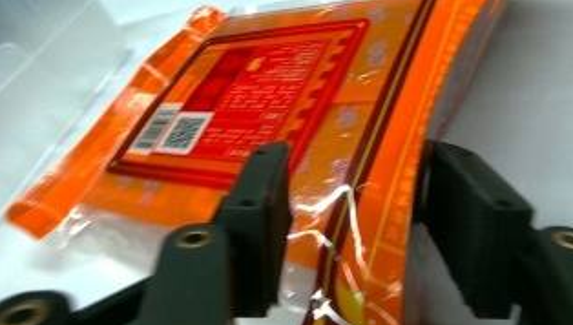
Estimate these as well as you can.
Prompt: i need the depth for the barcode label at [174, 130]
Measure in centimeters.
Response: It's roughly 19.9 cm from the lens.

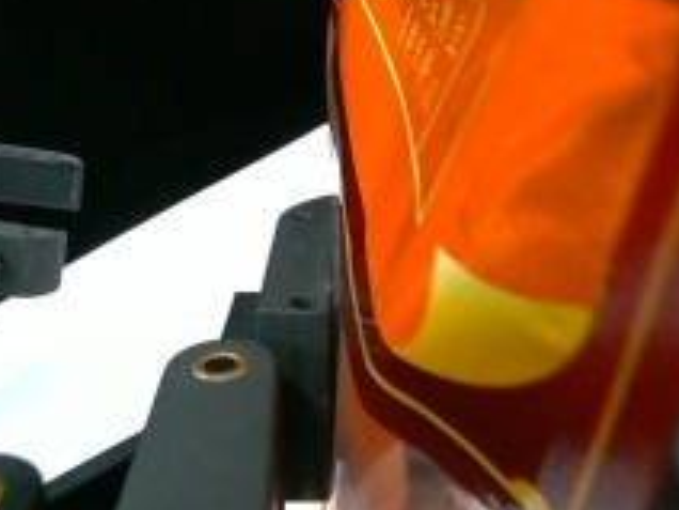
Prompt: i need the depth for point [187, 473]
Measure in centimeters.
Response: It's roughly 6.1 cm from the lens.

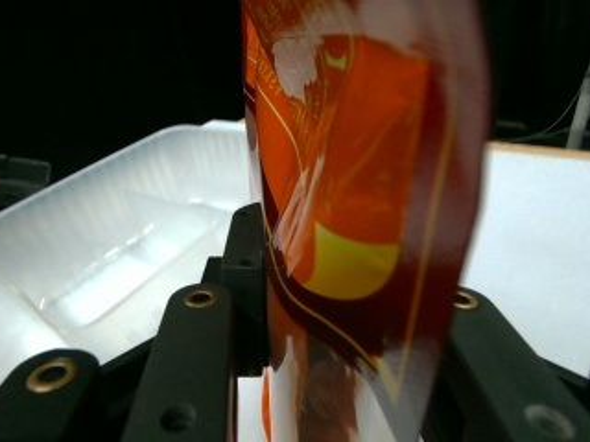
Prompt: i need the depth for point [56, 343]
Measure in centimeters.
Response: It's roughly 30.9 cm from the lens.

